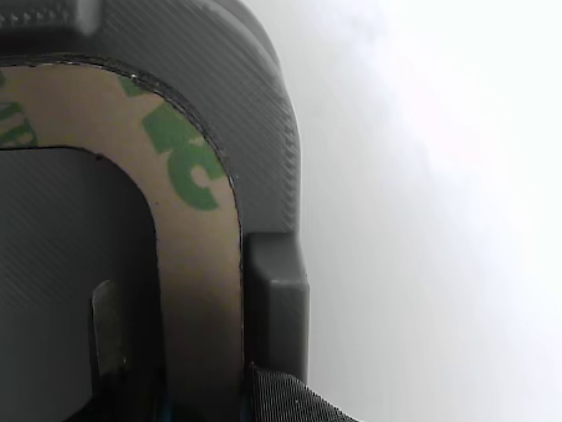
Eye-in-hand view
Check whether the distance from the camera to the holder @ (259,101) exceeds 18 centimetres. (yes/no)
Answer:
no
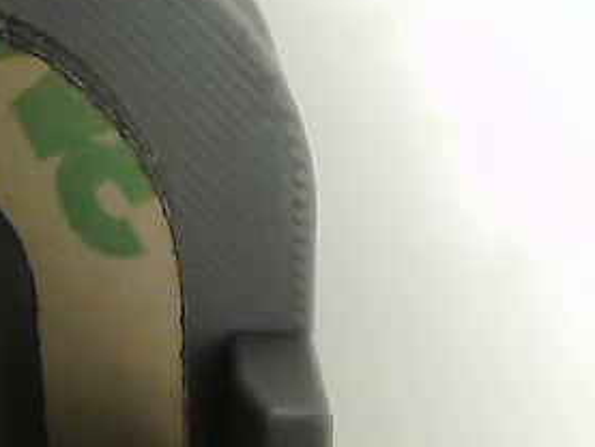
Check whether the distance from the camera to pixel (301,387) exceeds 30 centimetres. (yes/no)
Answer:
no
